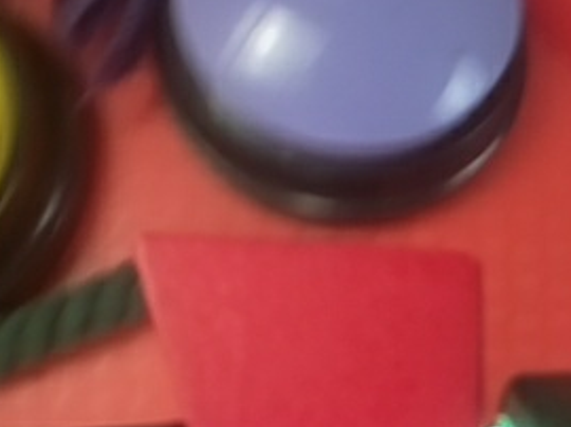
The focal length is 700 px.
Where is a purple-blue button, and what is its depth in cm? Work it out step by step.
Position in the image: (345, 28)
Edge pixels: (161, 63), (525, 23)
Apparent size = sqrt((525 - 161)**2 + (63 - 23)**2) = 366 px
Real size ~ 7.5 cm
Depth = focal length * real size / apparent size = 700 * 7.5 / 366 = 14.3 cm
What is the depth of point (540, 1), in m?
0.17
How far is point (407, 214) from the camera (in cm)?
16.0
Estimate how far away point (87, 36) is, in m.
0.15
